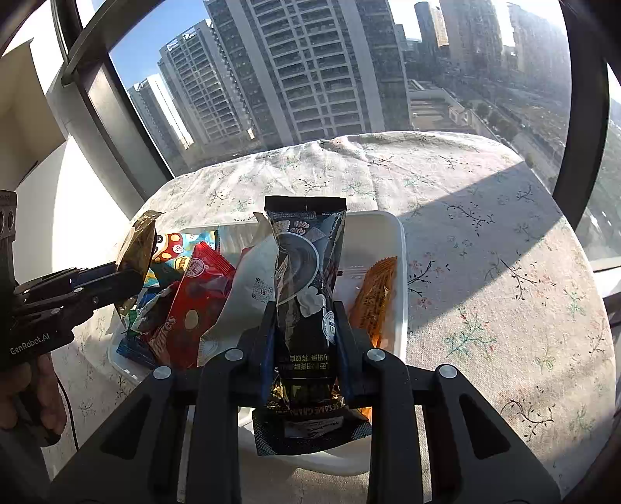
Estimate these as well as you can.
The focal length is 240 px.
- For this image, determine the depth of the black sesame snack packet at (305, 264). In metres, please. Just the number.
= 0.110
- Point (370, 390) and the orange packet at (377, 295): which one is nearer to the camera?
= point (370, 390)
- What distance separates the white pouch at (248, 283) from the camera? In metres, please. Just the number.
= 0.152
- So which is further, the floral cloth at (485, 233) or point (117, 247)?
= point (117, 247)
